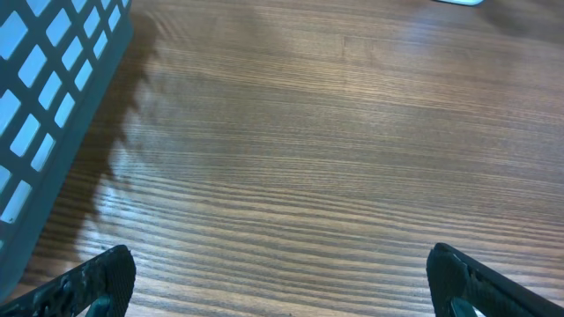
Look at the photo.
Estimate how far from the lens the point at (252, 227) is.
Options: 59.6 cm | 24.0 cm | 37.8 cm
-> 24.0 cm
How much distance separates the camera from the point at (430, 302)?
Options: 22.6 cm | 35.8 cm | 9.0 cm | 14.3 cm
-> 22.6 cm
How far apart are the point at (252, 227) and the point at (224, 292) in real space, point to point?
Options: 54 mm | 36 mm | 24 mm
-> 54 mm
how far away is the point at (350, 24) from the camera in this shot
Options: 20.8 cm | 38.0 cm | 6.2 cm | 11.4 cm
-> 38.0 cm
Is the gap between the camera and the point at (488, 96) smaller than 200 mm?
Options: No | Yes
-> No
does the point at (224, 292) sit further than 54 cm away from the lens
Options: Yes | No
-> No
